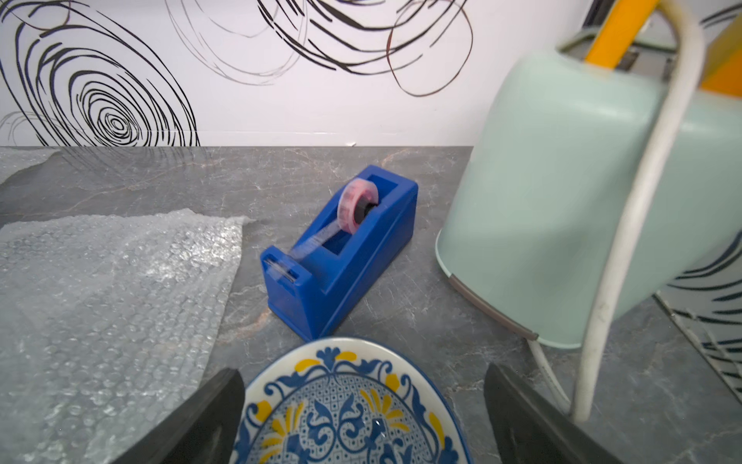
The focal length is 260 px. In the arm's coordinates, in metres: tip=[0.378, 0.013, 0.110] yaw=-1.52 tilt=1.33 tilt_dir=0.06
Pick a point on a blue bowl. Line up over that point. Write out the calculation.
Blue bowl: at (349, 401)
Spot straight below the gripper: (368, 436)
Gap right in the image: about -0.011 m
Gap up in the image: about 0.015 m
Image right, in the arm's axes = (cos(yaw), sin(yaw)) = (cos(-1.52), sin(-1.52)) = (0.051, -0.999)
Image up, in the arm's axes = (-sin(yaw), cos(yaw)) = (0.999, 0.051)
Move = gap right * image right + gap up * image up = -0.011 * (0.051, -0.999) + 0.015 * (0.999, 0.051) = (0.014, 0.012) m
Target = tip + move = (0.378, 0.013) + (0.014, 0.012) = (0.392, 0.025) m
Length of the move = sqrt(0.014^2 + 0.012^2) = 0.018 m
Already lined up (within 0.02 m)? 0.018 < 0.02, so yes
